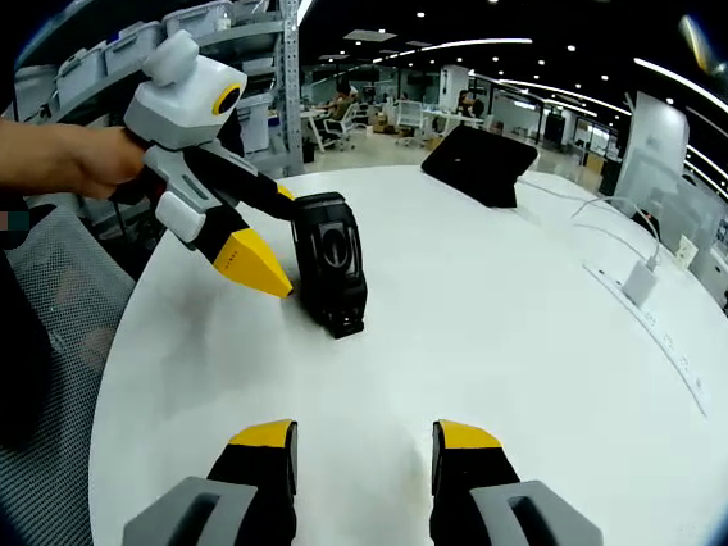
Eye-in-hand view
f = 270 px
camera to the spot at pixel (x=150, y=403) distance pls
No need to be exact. It's 14cm away.
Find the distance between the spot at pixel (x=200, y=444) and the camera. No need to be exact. Maybe 13cm.
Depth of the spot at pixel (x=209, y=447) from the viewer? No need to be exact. It's about 13cm away.
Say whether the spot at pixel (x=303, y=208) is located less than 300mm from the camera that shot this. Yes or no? Yes
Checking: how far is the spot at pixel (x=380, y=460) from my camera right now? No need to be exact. About 13cm.
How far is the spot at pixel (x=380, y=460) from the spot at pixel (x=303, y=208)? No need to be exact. It's about 18cm.
